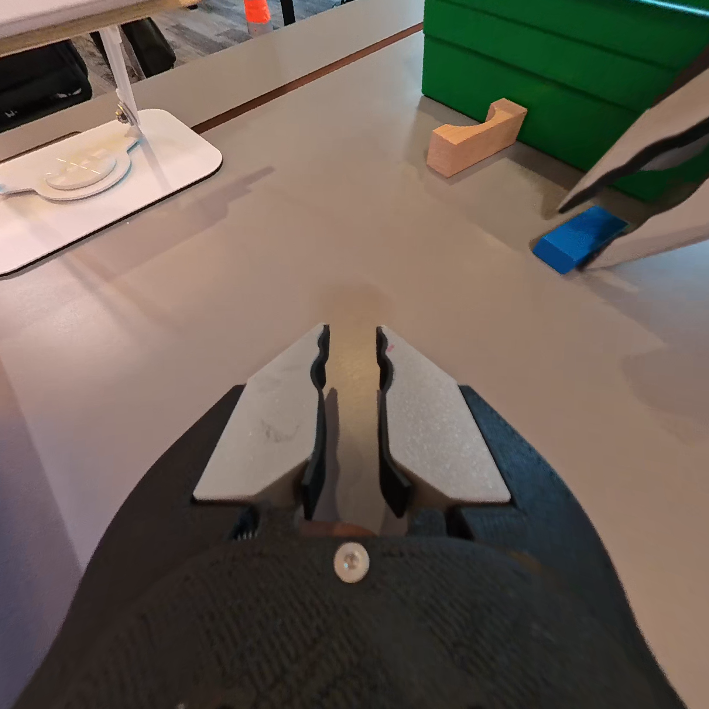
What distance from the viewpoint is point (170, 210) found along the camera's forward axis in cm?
26.6

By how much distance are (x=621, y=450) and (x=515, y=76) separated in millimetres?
314

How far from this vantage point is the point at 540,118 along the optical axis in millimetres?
269

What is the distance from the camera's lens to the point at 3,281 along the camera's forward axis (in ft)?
0.761

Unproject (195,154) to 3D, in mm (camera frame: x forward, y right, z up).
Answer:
(301, -160, 203)

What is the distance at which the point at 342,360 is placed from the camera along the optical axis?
190mm

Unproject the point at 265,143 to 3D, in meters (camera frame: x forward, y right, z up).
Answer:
(0.312, -0.093, 0.222)

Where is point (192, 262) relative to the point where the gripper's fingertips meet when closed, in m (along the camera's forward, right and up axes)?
(0.083, -0.128, 0.058)

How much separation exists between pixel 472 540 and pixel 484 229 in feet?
0.804

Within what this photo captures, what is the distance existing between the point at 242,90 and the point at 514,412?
1.556 ft

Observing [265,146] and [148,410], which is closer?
[148,410]

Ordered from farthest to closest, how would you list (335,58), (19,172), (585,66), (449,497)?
(335,58) > (19,172) > (585,66) > (449,497)

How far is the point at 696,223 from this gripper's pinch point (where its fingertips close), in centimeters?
19.1

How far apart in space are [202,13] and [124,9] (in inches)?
164.85

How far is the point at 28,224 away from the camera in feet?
0.844

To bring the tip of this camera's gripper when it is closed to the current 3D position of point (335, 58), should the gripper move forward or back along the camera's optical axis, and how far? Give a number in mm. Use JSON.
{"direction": "forward", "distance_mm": 253}

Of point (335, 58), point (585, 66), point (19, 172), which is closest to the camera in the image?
point (585, 66)

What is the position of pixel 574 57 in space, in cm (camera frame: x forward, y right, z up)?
(22.6, 16.7, 22.6)

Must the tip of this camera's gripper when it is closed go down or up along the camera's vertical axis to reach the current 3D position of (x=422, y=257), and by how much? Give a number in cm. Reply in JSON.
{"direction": "up", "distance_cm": 6.1}

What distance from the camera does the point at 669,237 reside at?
6.67 inches

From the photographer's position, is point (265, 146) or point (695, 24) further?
point (265, 146)

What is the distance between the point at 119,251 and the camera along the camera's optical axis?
0.800 ft

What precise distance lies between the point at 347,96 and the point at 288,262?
0.269 meters

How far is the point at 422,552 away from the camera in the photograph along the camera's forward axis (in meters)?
0.051

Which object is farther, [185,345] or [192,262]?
[192,262]

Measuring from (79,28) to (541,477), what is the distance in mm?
316

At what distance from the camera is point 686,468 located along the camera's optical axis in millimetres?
154
